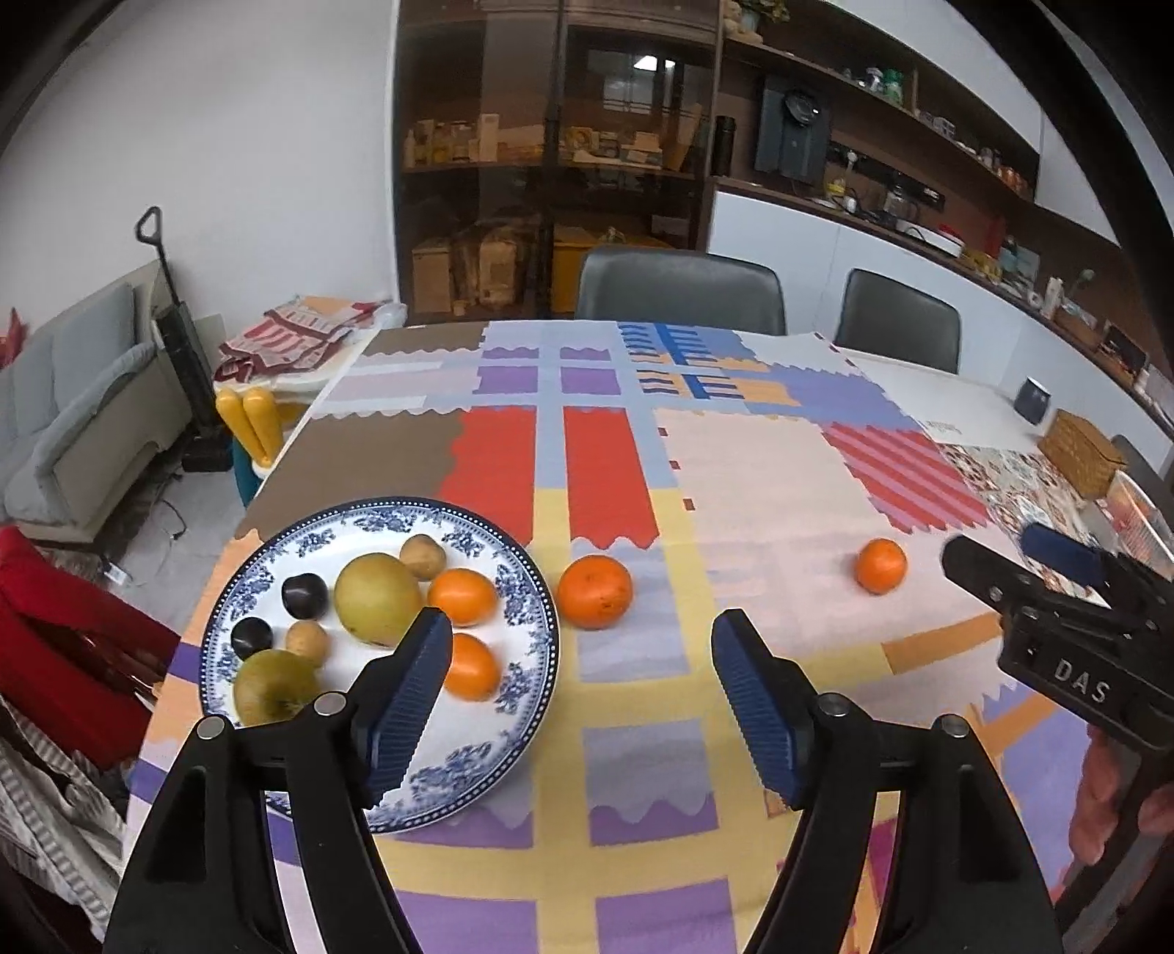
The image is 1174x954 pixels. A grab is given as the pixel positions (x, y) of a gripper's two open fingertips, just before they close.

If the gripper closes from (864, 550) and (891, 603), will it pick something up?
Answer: Yes

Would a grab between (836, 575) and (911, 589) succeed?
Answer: Yes

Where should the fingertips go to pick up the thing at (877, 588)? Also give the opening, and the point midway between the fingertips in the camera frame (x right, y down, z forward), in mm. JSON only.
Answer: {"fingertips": [[844, 552], [903, 601]], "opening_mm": 60, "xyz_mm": [210, 55, 271]}

